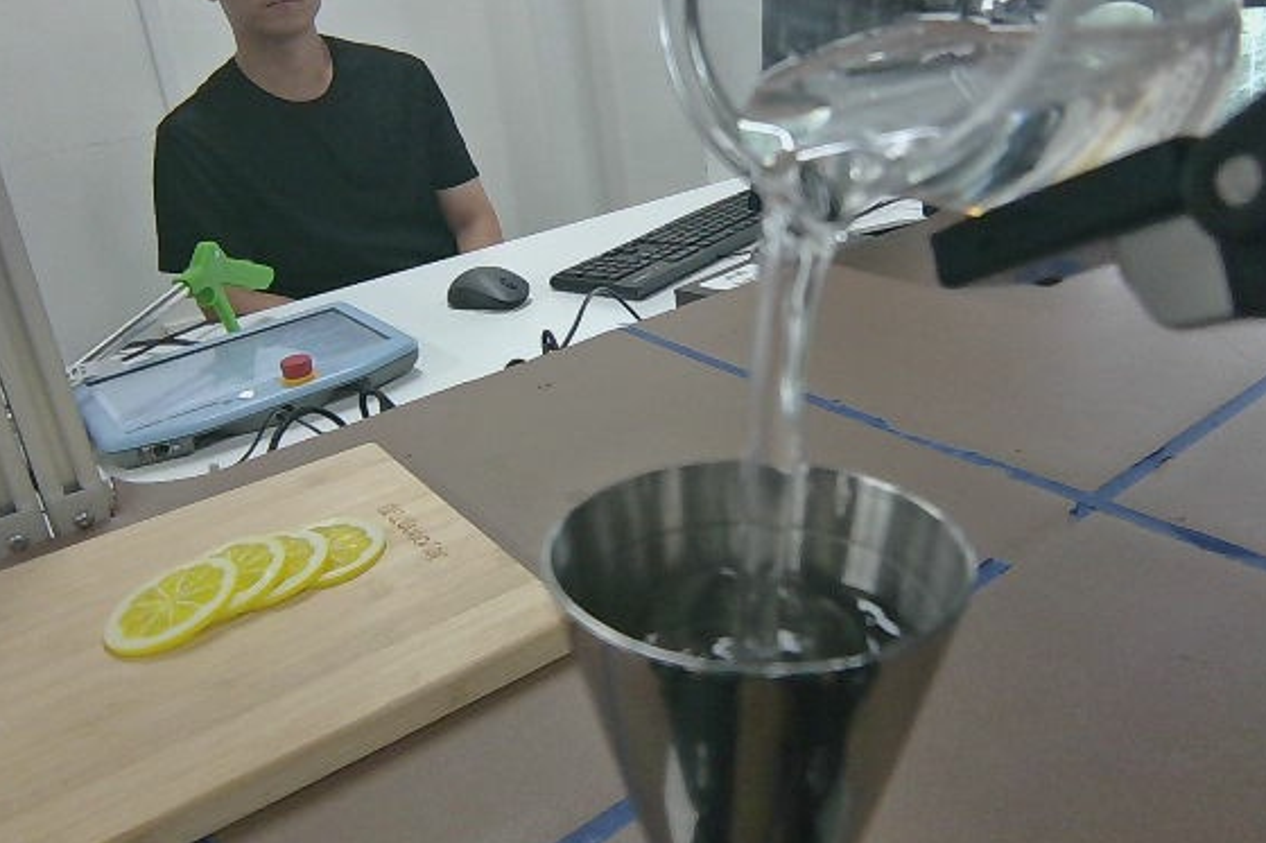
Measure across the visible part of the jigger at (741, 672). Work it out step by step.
True size ≈ 3.6 cm
Endpoints: (584, 672), (932, 672)
Apparent size = 932 − 584 = 348 px
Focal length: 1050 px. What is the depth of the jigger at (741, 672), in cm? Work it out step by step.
Depth = focal length × true size ÷ apparent size = 1050 × 3.6 ÷ 348 = 10.9 cm
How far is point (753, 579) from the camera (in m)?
0.141
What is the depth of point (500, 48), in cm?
283.0
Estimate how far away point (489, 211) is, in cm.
176.4
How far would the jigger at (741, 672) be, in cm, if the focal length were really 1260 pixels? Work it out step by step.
Depth = focal length × true size ÷ apparent size = 1260 × 3.6 ÷ 348 = 13.0 cm
